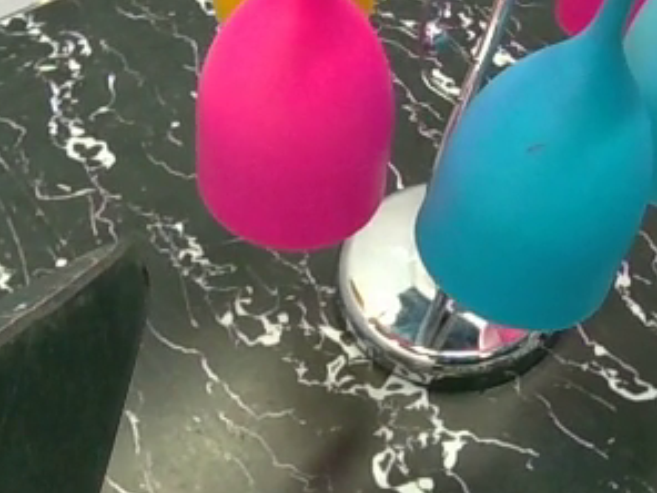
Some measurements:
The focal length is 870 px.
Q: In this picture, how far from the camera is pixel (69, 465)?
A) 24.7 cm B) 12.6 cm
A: B
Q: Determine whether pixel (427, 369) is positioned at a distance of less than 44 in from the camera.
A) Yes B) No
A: A
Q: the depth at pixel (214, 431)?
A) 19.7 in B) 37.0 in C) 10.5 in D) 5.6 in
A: A
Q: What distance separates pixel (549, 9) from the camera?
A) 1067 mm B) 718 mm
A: B
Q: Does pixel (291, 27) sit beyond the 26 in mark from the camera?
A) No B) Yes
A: A
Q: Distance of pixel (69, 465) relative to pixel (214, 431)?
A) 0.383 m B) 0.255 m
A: A
